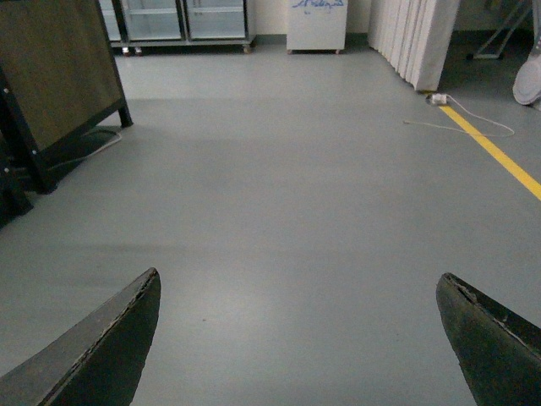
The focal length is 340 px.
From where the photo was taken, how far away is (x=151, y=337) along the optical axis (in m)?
0.092

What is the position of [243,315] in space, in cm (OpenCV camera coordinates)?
(-5.9, 23.9, 74.3)

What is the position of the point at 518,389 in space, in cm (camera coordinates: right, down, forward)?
(5.3, 3.9, 7.1)

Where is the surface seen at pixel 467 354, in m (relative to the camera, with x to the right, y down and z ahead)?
(0.050, 0.038, 0.086)

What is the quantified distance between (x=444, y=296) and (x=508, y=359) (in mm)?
24

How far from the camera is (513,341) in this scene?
0.071 metres

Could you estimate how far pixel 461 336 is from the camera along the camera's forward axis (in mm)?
87

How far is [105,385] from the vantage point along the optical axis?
0.072 m

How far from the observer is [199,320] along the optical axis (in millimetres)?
730

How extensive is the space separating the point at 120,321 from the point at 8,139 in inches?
52.95

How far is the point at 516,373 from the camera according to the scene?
2.81 inches

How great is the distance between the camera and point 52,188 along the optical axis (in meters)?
1.232

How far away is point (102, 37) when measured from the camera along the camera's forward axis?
58.69 inches

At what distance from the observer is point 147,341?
3.49 inches
